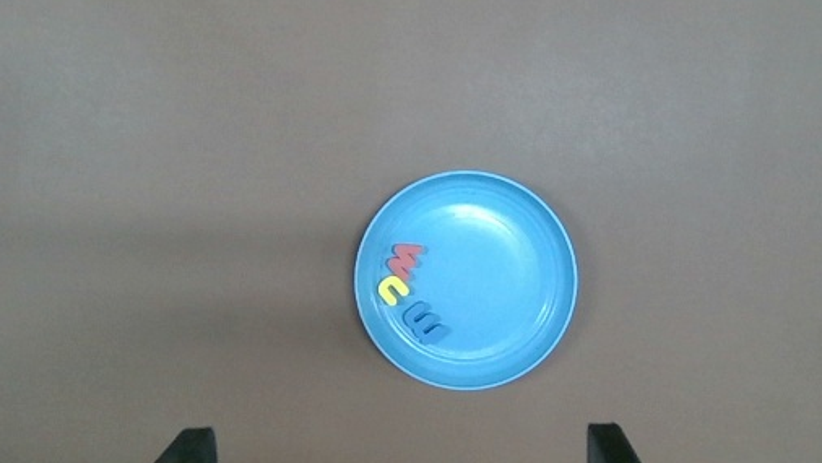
(1) What is the forward (approach-axis) distance from the jaw tips to the blue plate seen at (491, 252) (inches)?
Solution: 16.1 in.
(2) Tell me if the blue plate seen at (491, 252) is further right than the fingers.
Solution: Yes.
